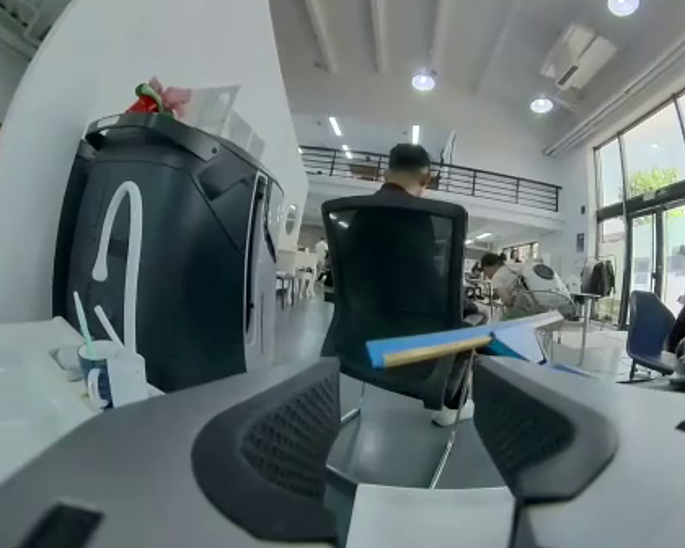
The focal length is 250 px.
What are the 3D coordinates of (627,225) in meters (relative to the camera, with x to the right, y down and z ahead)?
(5.997, -0.857, 3.007)

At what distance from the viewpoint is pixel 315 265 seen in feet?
14.132

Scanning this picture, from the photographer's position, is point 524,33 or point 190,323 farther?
point 524,33

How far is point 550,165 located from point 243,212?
773.6cm

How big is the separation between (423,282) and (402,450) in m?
0.844

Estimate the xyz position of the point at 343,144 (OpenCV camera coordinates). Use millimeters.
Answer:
(-106, -3542, 6325)

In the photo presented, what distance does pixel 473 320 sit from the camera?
73.6 centimetres

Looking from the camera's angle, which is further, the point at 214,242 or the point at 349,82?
the point at 349,82

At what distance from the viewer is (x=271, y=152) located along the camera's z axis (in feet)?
9.906

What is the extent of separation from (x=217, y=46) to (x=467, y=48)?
5.355 m

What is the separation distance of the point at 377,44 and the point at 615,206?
271.58 inches

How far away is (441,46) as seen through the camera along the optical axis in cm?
388.7

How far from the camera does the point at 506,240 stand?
20.087 feet

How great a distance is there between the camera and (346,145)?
634.0cm

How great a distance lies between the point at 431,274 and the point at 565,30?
603.9 cm

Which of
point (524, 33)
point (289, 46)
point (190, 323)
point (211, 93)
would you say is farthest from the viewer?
point (289, 46)

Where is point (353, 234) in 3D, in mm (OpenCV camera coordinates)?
(32, -128, 793)

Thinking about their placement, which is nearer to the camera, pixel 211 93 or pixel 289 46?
pixel 211 93

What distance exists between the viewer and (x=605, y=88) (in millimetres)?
2408

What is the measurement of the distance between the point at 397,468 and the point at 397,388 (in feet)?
1.548

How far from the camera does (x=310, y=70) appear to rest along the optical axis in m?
5.569

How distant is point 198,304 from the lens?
710mm

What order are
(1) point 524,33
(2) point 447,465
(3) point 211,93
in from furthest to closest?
(1) point 524,33 → (3) point 211,93 → (2) point 447,465
